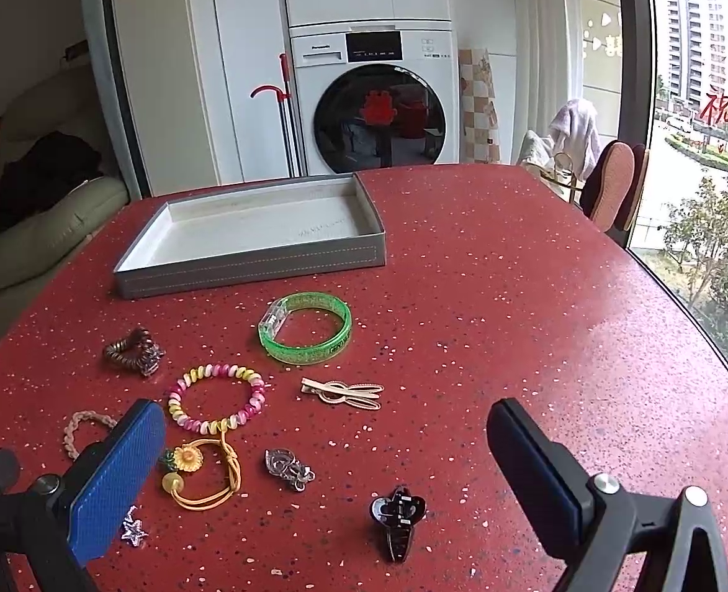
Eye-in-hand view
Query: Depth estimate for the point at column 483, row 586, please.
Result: 5.6 inches
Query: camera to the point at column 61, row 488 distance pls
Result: 2.2 inches
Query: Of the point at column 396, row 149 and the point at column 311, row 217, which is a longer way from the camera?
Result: the point at column 396, row 149
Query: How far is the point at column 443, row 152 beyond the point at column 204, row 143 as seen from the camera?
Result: 13.6 inches
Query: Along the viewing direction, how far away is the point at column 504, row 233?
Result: 17.3 inches
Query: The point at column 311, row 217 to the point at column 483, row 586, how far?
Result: 17.5 inches
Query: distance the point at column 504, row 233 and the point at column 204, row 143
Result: 39.0 inches
